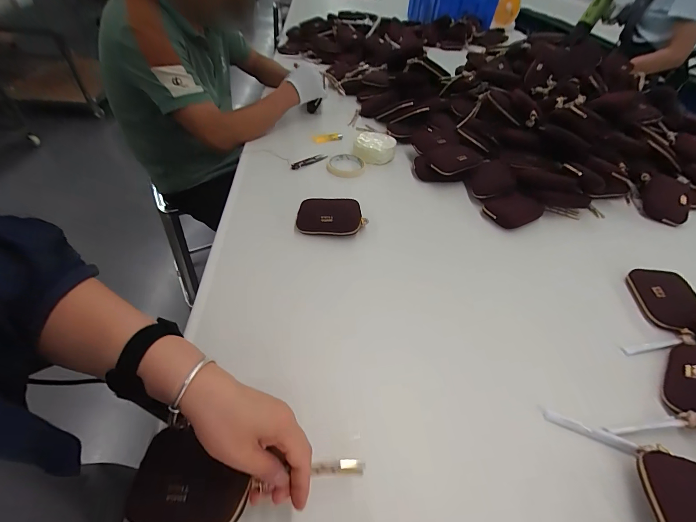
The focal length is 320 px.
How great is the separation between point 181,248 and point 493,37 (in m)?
2.043

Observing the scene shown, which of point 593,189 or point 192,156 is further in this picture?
point 192,156

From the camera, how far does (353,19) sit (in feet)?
4.760

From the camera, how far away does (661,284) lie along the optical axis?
520mm

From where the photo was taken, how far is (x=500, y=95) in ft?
2.625

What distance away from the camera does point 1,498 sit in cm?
18.4

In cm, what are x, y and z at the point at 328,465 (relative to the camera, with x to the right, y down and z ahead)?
(-1.9, 19.3, 30.2)

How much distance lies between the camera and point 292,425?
0.277m

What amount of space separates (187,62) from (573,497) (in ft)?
3.277

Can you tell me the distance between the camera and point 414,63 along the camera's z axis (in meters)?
1.019

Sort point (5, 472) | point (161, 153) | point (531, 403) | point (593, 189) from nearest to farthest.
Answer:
point (5, 472) < point (531, 403) < point (593, 189) < point (161, 153)

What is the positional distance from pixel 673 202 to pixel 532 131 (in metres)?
0.332

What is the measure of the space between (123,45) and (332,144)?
49.1 centimetres

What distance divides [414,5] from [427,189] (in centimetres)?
202.0

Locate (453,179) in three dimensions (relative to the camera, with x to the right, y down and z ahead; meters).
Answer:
(0.241, -0.186, 0.731)

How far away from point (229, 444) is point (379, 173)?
0.652 m

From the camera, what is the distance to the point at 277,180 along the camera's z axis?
78.0cm

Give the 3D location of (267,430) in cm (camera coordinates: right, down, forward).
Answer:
(-6.6, 14.0, 26.4)

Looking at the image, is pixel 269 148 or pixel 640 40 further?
pixel 640 40

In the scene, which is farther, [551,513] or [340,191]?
[340,191]

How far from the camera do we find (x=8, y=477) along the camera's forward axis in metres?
0.195

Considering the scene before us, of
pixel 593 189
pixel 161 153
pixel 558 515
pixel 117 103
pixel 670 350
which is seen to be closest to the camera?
pixel 558 515

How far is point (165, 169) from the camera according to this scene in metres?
0.962
